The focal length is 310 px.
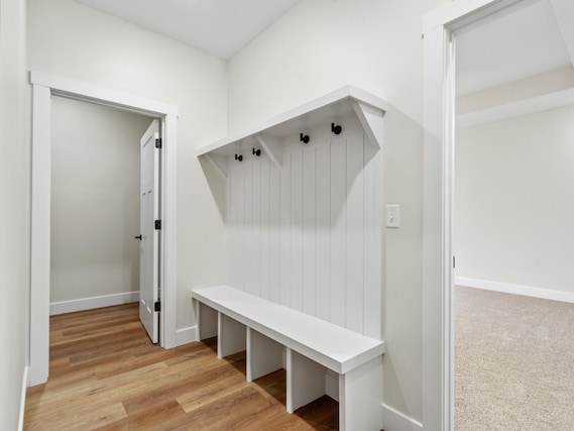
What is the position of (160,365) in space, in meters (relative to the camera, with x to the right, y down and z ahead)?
(-0.92, 1.10, 2.25)

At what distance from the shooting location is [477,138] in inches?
190

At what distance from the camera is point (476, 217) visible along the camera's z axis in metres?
4.87

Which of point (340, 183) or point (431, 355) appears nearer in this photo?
point (431, 355)

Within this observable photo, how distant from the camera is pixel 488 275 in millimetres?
4769

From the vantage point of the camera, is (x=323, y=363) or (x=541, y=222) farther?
(x=541, y=222)

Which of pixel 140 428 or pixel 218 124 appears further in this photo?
pixel 218 124

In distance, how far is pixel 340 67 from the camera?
1946 millimetres

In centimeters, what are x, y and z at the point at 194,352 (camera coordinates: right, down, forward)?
(-75, 110, 249)

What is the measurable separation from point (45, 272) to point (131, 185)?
7.07ft

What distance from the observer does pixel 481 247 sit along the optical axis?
4824 millimetres

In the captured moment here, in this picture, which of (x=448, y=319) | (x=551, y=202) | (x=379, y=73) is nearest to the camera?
(x=448, y=319)

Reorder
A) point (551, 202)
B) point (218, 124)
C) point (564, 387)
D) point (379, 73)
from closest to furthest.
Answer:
point (379, 73) → point (564, 387) → point (218, 124) → point (551, 202)

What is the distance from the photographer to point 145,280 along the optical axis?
2.95m

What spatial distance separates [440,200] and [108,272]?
3787 mm

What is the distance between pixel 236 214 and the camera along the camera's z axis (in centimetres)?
281

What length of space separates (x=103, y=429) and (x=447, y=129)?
2.25 meters

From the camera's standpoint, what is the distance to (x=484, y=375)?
219 cm

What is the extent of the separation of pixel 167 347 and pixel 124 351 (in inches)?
13.1

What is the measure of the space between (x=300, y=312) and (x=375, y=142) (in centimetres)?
119

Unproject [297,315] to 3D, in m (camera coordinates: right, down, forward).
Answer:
(0.06, 0.66, 2.06)

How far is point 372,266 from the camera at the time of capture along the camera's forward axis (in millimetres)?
1712

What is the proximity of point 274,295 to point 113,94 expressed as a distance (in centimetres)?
194
